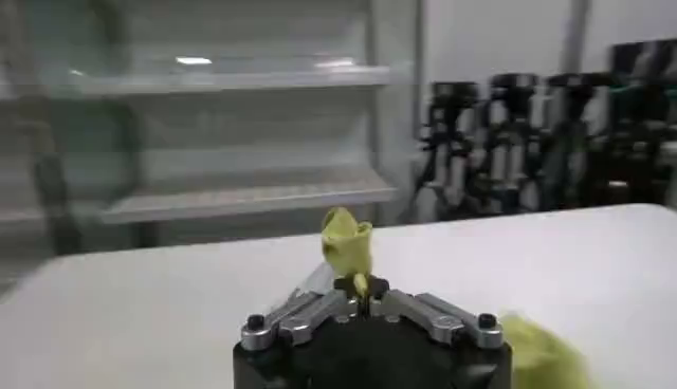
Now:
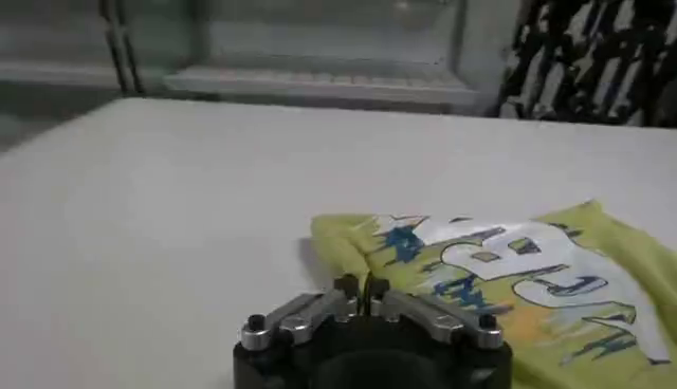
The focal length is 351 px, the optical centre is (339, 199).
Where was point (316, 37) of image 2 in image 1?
[249, 153]
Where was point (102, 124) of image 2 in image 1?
[36, 295]
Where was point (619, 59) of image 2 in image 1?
[504, 145]
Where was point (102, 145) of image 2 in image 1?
[36, 323]
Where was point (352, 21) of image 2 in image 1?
[280, 137]
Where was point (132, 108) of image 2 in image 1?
[69, 268]
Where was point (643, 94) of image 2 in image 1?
[531, 168]
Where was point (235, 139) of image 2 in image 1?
[174, 290]
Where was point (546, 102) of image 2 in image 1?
[456, 186]
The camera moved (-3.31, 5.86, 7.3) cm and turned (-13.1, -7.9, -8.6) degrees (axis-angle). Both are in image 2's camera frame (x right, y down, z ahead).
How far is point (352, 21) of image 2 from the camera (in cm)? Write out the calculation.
Same point in image 1: (280, 137)
Lens distortion: small
With the camera's turn undone = (280, 137) rotated by (13.1, 7.9, 8.6) degrees = (343, 46)
Disparity in y = 46 - 21 = 25 px
Pixels from centre = 46 - 199 = -153 px
Depth = (focal length * move down - pixels from centre * move ahead) / disparity = (351 * 5.86 - (-153) * 7.3) / 25 = (2056.86 - (-1116.9)) / 25 = 3173.76 / 25 = 127.0 cm
